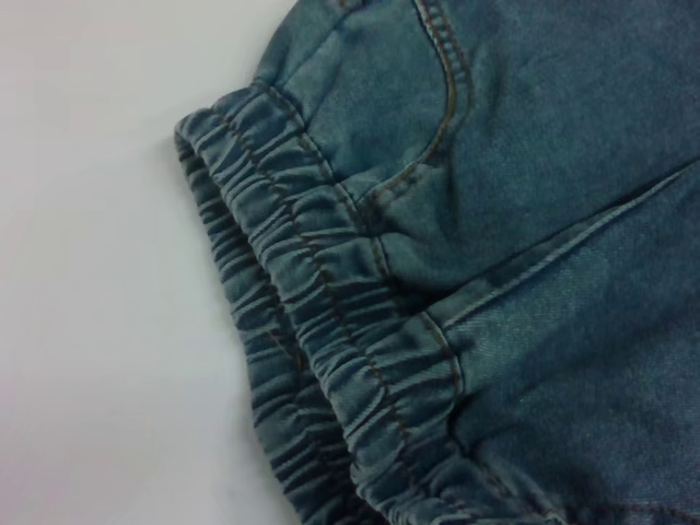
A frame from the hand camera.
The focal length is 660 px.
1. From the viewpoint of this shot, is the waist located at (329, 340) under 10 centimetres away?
No.
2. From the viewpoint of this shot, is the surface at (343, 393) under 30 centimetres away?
Yes.
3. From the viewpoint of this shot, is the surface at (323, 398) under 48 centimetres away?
Yes.
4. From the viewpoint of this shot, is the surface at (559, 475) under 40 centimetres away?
Yes.
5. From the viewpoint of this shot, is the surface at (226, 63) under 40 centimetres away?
Yes.
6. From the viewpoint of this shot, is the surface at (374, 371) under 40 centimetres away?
Yes.
